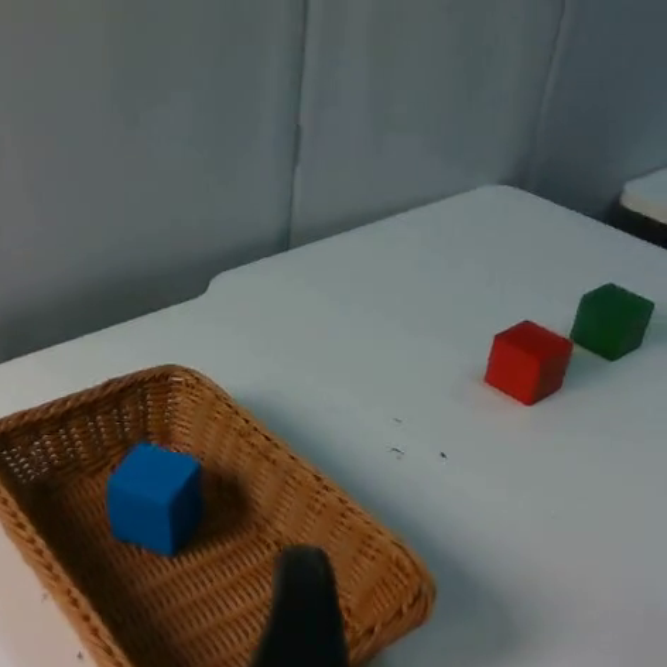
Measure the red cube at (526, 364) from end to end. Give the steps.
Physical span: about 7.2 cm
Edges: (514, 399), (540, 325)
Span in pixels = sqrt((540 - 514)^2 + (399 - 325)^2) = 78 px
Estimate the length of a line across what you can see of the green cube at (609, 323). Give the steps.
Physical span: about 6.5 cm
Edges: (596, 353), (625, 290)
Span in pixels = sqrt((625 - 596)^2 + (353 - 290)^2) = 69 px
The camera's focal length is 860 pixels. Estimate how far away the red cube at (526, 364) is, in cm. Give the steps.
Distance = focal length * physical span / span in pixels = 860 * 7.2 / 78 = 79.4 cm
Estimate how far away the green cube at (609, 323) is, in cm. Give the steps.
Distance = focal length * physical span / span in pixels = 860 * 6.5 / 69 = 81.0 cm
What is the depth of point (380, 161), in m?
1.035
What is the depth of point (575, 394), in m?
0.782
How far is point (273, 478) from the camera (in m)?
0.609
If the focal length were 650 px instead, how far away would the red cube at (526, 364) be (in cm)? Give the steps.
Distance = focal length * physical span / span in pixels = 650 * 7.2 / 78 = 60.0 cm
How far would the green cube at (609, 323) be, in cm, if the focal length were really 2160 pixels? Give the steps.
Distance = focal length * physical span / span in pixels = 2160 * 6.5 / 69 = 203.5 cm
